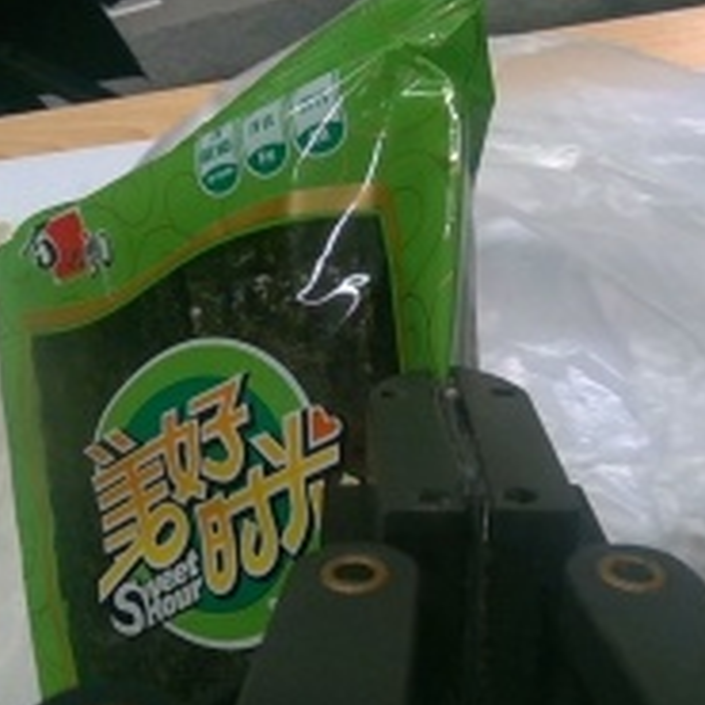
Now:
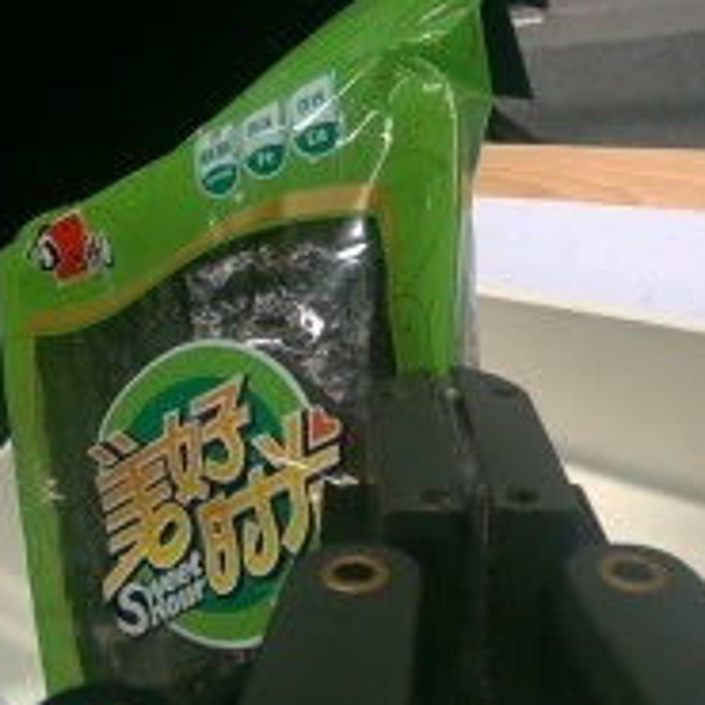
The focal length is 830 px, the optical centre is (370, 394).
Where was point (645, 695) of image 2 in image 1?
on the gripper
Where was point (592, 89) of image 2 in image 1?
[211, 61]
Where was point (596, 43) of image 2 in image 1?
[209, 18]
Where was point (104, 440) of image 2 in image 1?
moved
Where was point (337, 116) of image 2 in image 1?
moved
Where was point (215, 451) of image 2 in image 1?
moved
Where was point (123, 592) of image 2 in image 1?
moved
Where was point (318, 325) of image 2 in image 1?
moved
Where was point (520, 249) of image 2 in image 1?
out of view
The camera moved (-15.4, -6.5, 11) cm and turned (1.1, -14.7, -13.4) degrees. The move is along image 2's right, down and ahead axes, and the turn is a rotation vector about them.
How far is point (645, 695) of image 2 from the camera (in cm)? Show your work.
In image 1: it moves with the camera, so can't triangulate
Estimated depth ≈ 5.8 cm
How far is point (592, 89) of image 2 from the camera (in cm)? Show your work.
In image 1: (211, 61)
Lens distortion: small
Without the rotation = (211, 61) rotated by (-1.1, 14.7, 13.4) degrees = (503, 78)
Shift in x = 503 - 592 = -89 px
Pixels from centre = 503 - 370 = 133 px
Depth = (focal length · move right - pixels from centre · move ahead) / shift = (830 · (-15.4) - 133 · 11) / (-89) = (-12782 - 1463) / (-89) = -14245 / (-89) = 160.1 cm
